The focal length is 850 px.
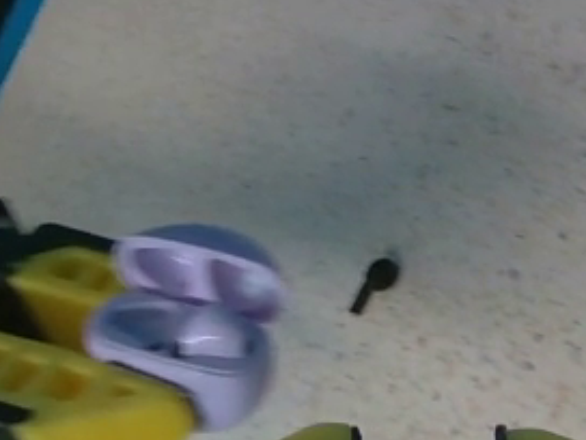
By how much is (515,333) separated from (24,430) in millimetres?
197

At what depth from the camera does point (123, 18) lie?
629 mm

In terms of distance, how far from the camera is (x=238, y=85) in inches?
20.15

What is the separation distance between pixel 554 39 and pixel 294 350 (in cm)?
19.2

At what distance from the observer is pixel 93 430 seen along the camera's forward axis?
0.215 meters

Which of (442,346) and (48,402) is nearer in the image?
(48,402)

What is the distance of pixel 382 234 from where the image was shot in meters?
0.401

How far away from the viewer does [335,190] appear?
43.1 cm

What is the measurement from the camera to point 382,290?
0.391 meters

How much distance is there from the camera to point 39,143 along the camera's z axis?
0.659 m

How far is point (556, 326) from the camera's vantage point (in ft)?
1.066

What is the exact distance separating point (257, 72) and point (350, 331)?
7.07 inches

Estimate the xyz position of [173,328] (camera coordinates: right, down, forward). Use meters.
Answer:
(-0.029, 0.027, 0.223)

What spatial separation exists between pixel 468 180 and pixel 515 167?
2.4 cm

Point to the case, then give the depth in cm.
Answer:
(188, 326), 21.9 cm

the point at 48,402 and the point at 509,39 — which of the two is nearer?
the point at 48,402

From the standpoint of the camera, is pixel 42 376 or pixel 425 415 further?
pixel 425 415

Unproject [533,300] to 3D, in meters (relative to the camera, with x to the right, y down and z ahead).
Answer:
(0.097, 0.033, 0.335)
